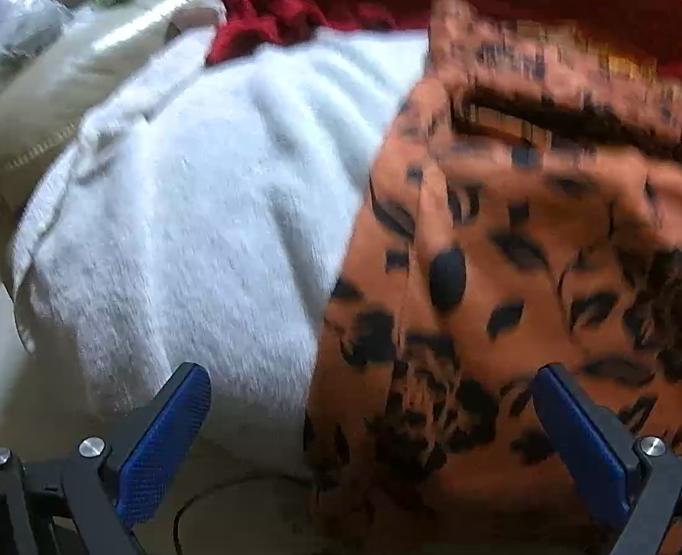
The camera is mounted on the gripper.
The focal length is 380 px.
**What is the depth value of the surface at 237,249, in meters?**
Roughly 0.223 meters from the viewpoint.

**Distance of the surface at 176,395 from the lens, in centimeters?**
Depth: 9.2 centimeters.

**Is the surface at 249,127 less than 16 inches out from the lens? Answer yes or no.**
yes

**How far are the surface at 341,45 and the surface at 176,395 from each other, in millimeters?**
About 343 millimeters.

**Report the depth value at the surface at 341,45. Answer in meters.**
Close to 0.317 meters.

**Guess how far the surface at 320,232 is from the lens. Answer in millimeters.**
I'd estimate 217 millimeters.

